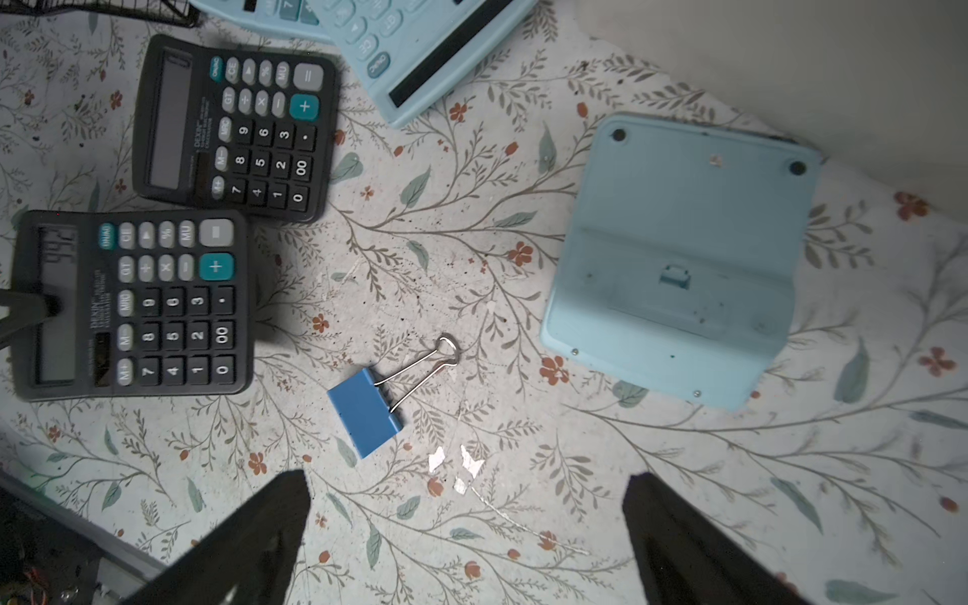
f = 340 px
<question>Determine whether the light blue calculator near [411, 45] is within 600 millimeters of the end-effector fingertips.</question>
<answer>Yes</answer>
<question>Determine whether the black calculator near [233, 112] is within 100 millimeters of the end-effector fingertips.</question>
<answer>No</answer>
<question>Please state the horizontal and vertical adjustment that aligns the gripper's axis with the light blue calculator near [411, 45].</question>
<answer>Left 41 millimeters and up 127 millimeters</answer>
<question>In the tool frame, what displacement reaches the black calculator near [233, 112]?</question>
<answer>Left 187 millimeters, up 90 millimeters and forward 234 millimeters</answer>
